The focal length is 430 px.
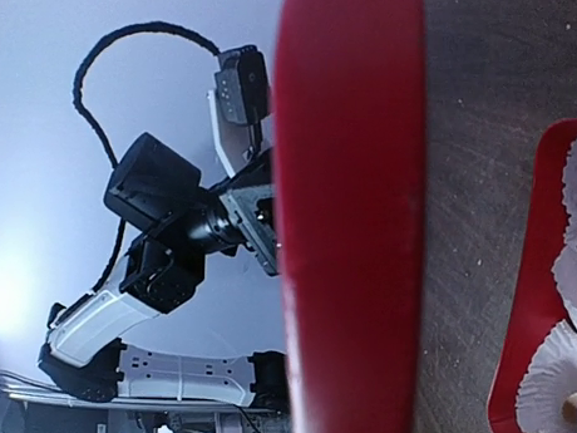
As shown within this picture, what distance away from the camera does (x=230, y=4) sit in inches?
23.63

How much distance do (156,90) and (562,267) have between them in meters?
0.604

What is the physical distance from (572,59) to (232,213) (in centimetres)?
25.1

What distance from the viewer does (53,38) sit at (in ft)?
1.866

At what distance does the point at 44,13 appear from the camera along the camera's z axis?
551 millimetres

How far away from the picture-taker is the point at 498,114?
310 mm

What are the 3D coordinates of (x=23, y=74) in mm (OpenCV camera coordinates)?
(-436, -232, 580)

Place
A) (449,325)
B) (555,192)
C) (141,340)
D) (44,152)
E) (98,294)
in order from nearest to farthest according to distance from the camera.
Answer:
(555,192), (449,325), (98,294), (44,152), (141,340)

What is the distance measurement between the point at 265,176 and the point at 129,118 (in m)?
0.459

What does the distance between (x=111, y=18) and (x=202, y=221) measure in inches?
17.04

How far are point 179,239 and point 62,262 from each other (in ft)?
1.538

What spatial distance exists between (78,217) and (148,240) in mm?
395

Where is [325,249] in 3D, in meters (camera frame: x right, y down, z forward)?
(0.004, 0.003, 0.045)

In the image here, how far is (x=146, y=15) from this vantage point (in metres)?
0.585

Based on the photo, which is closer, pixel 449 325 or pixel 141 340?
pixel 449 325

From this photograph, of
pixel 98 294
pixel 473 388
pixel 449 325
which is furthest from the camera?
pixel 98 294

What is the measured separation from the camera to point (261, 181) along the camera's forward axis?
0.264 m

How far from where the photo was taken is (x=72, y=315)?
1.434ft

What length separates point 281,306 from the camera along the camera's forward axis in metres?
0.824

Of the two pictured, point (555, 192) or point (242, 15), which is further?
point (242, 15)

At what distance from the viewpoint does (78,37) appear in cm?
57.7

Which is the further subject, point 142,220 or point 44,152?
point 44,152

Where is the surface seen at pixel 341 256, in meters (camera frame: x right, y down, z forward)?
(0.006, 0.004, 0.045)
